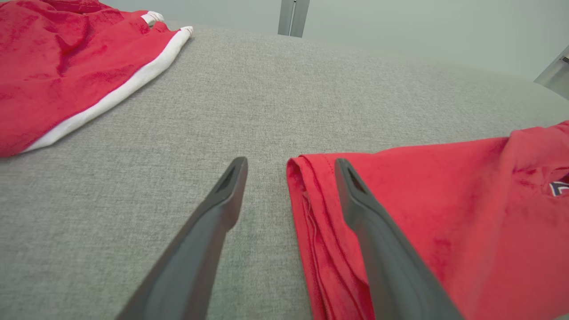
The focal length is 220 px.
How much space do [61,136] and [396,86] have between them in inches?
12.50

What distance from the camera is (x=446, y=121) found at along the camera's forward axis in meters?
0.225

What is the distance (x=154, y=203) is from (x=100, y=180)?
3.8cm

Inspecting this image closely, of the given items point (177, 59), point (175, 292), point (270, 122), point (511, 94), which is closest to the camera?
point (175, 292)

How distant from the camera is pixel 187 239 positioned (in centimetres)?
6.3

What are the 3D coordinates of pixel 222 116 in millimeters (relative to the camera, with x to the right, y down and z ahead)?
(-51, -29, 177)

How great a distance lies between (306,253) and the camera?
0.116 meters

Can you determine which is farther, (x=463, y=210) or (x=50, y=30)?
(x=50, y=30)

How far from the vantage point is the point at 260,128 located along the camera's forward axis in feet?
0.573

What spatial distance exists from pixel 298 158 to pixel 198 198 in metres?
0.066

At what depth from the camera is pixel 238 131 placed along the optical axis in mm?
169

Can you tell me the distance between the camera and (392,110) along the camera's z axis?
22.1cm

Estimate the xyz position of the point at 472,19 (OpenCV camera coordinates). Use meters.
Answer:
(0.563, -0.397, 0.618)

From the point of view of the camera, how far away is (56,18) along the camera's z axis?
200 mm

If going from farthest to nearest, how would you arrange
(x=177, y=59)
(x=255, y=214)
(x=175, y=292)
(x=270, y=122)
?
(x=177, y=59) → (x=270, y=122) → (x=255, y=214) → (x=175, y=292)

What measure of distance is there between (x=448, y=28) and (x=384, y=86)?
0.615 metres

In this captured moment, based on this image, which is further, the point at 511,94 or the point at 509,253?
the point at 511,94

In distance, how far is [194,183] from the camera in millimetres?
135

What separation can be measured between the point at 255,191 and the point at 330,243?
0.054 meters

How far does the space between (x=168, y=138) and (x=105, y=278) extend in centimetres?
9.0

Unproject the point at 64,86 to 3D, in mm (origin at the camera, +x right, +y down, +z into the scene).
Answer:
(-159, -47, 148)

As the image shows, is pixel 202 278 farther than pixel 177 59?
No

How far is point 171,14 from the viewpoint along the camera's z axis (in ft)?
1.869
